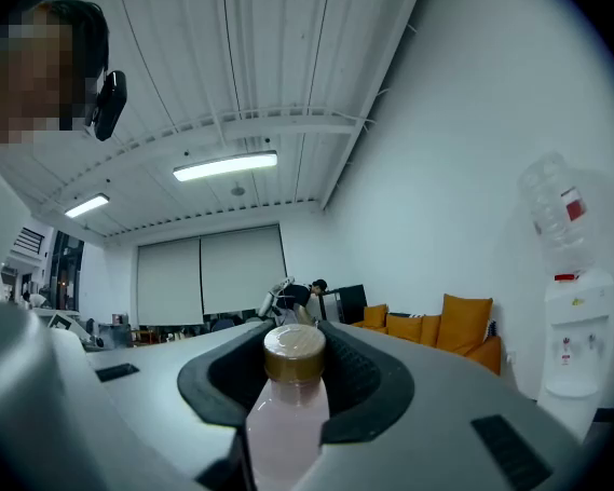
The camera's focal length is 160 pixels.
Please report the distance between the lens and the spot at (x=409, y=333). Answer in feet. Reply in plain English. The camera sees the spot at (x=409, y=333) at a depth of 4.0 ft.
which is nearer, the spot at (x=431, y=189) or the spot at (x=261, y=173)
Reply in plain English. From the camera's viewpoint, the closer of the spot at (x=431, y=189) and the spot at (x=261, y=173) is the spot at (x=431, y=189).
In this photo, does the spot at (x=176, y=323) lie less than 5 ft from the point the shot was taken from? No
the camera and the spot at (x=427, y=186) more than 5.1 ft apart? No
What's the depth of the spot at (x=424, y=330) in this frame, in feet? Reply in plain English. From the viewpoint of this photo, the spot at (x=424, y=330) is 3.5 ft away.
